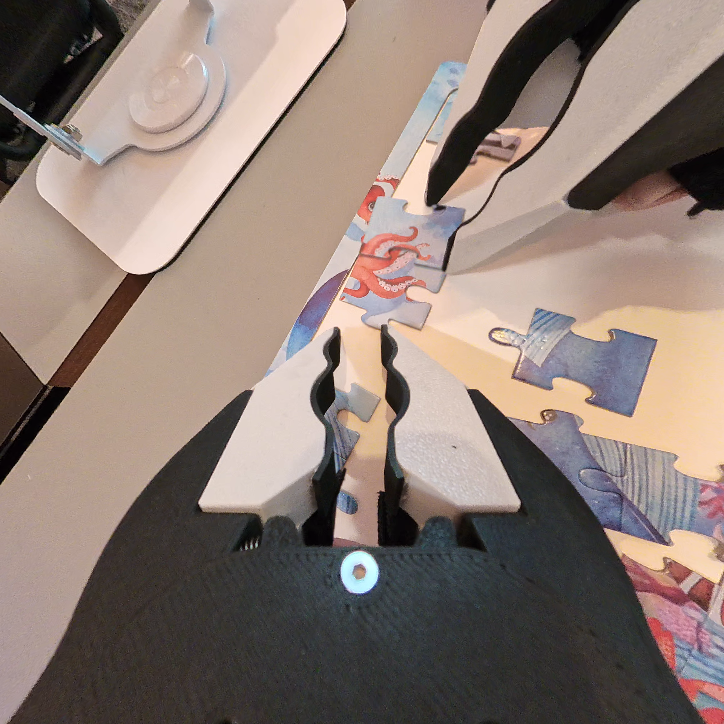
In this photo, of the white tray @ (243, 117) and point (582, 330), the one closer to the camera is point (582, 330).
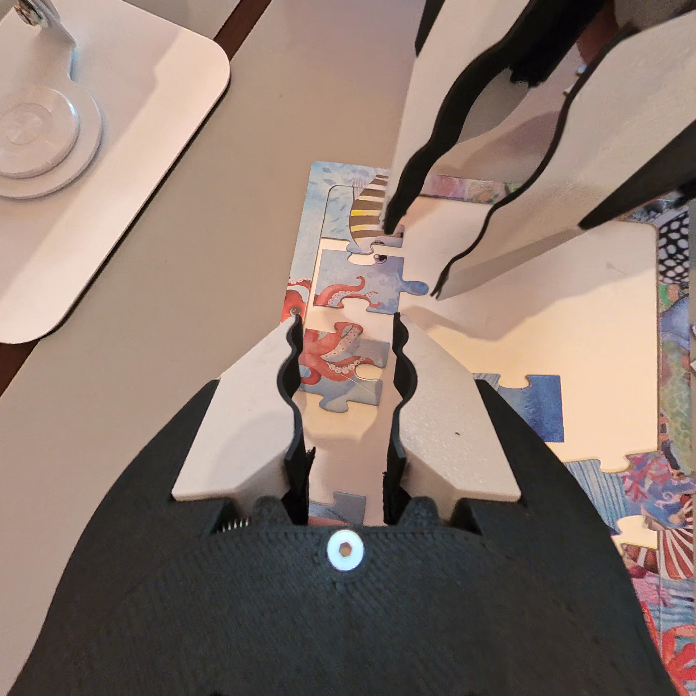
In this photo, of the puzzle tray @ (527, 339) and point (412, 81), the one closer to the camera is point (412, 81).
